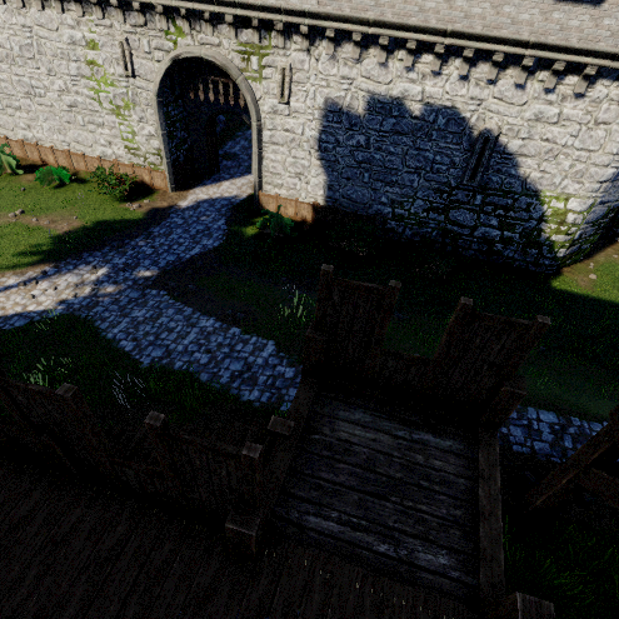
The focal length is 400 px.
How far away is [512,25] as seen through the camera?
14.0 metres

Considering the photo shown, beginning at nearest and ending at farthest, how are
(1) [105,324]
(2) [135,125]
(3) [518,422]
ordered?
(3) [518,422] → (1) [105,324] → (2) [135,125]

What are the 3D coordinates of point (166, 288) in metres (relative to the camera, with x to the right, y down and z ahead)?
(-5.72, -0.79, 15.98)

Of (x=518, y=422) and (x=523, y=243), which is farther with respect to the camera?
(x=523, y=243)

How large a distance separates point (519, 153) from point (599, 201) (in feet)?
13.4

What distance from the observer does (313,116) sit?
58.8 feet

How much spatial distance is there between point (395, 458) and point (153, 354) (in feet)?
30.7

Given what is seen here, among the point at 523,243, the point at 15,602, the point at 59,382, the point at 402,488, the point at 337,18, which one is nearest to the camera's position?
the point at 15,602

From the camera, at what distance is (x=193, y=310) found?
14.6m

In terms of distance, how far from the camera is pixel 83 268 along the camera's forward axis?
16673 millimetres

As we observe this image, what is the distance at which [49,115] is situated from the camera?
21.5 metres

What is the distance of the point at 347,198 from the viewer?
1975 cm

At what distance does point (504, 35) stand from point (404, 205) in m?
6.89

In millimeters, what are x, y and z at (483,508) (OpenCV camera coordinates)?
(2420, 2792, 5433)

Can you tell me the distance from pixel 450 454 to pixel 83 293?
14799mm

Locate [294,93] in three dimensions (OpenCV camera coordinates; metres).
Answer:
(-0.66, -8.95, 17.50)

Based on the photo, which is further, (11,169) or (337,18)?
(11,169)

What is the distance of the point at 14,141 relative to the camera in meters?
23.0

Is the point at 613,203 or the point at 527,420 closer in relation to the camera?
the point at 527,420

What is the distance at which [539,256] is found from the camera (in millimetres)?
18888

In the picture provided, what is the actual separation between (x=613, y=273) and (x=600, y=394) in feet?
32.6

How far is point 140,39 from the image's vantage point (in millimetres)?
17918

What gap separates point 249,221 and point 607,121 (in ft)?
48.9
